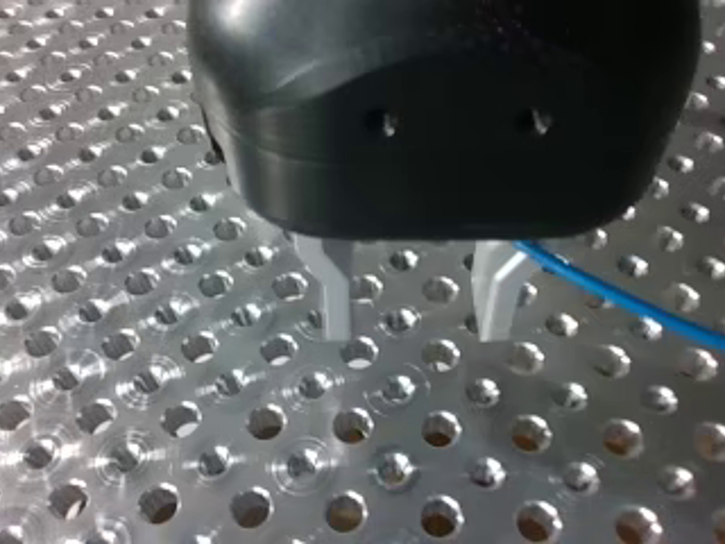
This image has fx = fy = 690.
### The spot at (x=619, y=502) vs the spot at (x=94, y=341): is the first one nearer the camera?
yes

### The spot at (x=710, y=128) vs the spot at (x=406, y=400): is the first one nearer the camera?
no

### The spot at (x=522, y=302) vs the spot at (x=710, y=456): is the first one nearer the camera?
no

